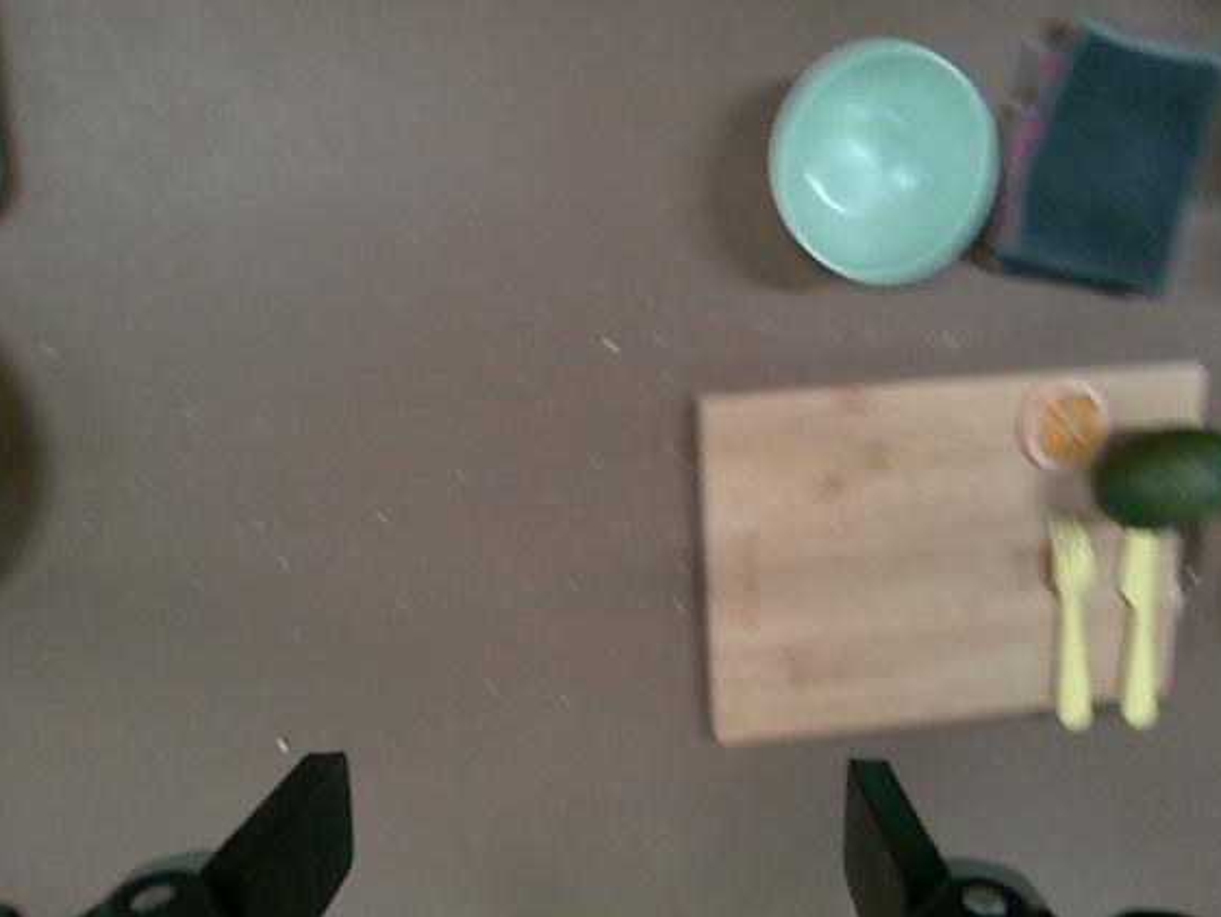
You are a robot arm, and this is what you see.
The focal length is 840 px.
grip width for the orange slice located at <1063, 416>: 0.061 meters
